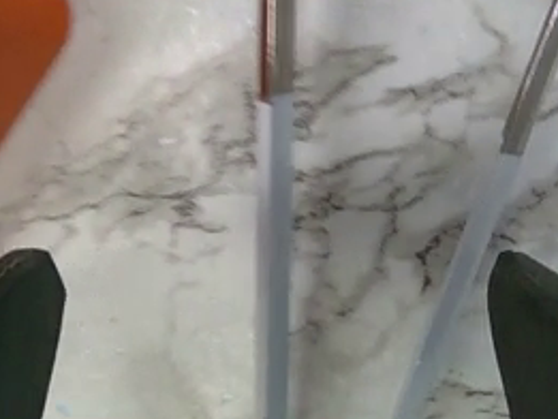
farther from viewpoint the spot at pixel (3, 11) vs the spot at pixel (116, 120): The spot at pixel (116, 120).
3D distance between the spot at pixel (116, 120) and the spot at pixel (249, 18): 1.8 inches.
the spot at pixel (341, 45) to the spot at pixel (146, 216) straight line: 2.7 inches.
